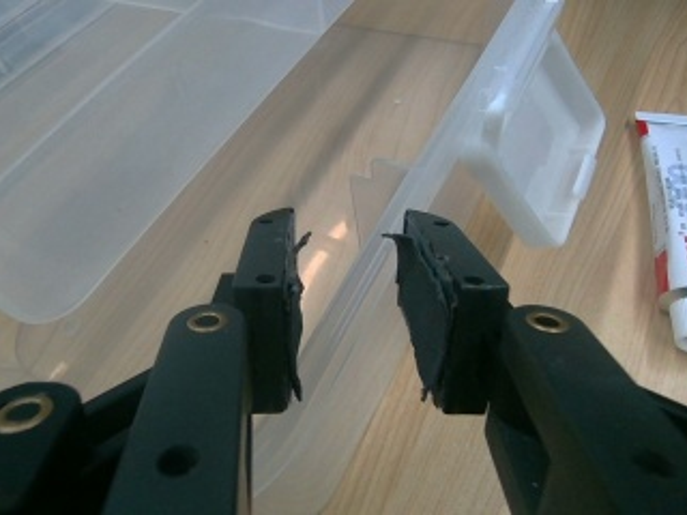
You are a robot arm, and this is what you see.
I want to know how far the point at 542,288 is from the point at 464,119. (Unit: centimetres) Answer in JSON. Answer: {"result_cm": 10.3}
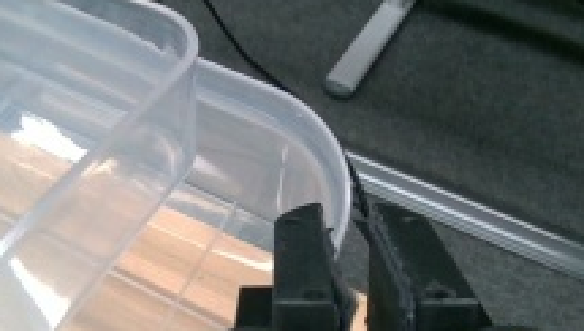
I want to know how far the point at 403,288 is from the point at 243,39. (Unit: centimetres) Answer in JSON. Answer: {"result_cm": 141.0}
